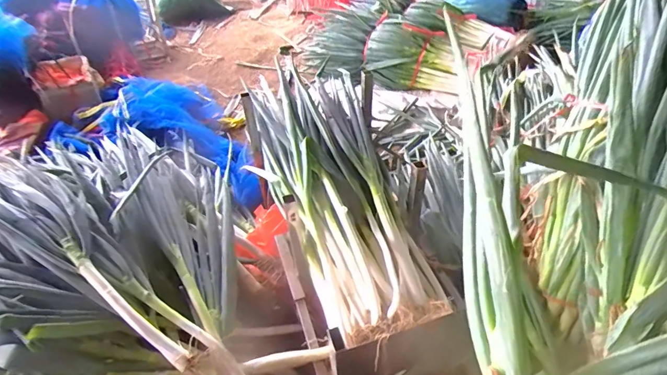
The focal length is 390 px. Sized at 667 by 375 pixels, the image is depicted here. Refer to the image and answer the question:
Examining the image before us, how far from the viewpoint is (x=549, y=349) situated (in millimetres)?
743

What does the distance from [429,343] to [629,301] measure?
0.370 meters

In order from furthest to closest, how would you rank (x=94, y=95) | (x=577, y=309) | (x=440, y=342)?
(x=94, y=95) → (x=440, y=342) → (x=577, y=309)

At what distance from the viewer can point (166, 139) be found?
4.961 ft

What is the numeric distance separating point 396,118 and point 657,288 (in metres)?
1.124

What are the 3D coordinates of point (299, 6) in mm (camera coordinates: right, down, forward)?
(-205, -1110, 2356)

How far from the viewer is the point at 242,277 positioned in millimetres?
918

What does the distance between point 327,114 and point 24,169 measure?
88.7 centimetres

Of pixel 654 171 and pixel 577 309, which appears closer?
pixel 654 171

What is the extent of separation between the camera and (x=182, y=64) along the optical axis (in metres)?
2.163

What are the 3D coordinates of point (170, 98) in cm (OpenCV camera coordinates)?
(-68.0, -37.1, 160.8)

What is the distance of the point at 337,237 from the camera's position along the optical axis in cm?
80.7

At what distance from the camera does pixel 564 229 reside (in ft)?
2.466

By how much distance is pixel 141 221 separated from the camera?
0.970m

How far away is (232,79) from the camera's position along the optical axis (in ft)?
6.693

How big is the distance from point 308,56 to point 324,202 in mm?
1374

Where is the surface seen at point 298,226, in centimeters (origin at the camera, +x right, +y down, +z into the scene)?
(-7.7, 8.6, 84.3)

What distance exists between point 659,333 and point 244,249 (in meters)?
0.821

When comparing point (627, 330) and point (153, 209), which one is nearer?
point (627, 330)

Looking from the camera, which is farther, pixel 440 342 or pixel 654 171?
pixel 440 342

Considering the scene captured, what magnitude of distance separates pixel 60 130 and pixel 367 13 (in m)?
1.452

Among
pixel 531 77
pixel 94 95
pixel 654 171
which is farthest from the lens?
pixel 94 95

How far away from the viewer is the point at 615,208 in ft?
1.996
